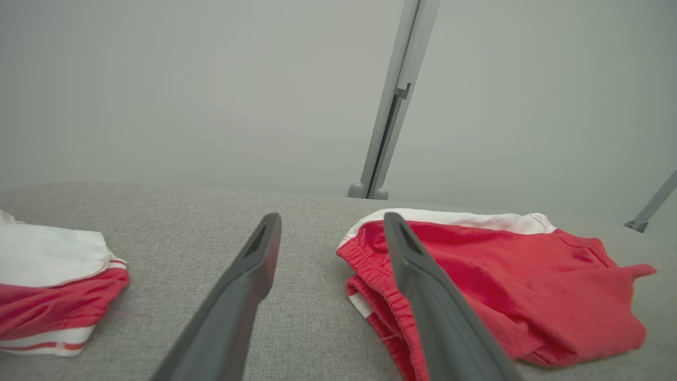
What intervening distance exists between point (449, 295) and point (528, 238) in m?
0.306

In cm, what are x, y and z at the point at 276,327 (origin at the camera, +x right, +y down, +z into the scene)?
(-4.3, 8.6, 17.9)

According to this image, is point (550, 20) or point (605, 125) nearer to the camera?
point (550, 20)

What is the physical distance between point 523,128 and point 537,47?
7.49 inches

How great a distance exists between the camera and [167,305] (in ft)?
0.588

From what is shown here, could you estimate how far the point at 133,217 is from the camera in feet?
0.852

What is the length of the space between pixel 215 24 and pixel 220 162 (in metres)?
0.291

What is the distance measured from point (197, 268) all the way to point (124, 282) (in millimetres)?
49

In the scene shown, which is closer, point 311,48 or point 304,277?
point 304,277

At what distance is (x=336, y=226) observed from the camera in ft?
0.991

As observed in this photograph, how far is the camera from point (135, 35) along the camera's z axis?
0.478 meters

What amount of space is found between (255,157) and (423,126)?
0.419 m

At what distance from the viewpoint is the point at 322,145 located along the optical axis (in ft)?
2.120

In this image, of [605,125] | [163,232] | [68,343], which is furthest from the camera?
[605,125]

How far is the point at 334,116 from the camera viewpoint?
613 mm

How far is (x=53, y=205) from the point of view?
0.262m

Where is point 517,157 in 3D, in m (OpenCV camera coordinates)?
(0.495, -0.124, 0.711)

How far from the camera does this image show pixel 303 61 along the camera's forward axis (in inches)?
21.39

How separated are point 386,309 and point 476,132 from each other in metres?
0.628

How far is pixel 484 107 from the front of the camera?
0.627 metres

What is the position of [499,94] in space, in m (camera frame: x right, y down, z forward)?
(0.385, -0.259, 0.614)

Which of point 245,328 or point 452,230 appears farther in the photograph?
point 452,230

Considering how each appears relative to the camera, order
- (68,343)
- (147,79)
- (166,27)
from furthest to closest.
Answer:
1. (147,79)
2. (166,27)
3. (68,343)
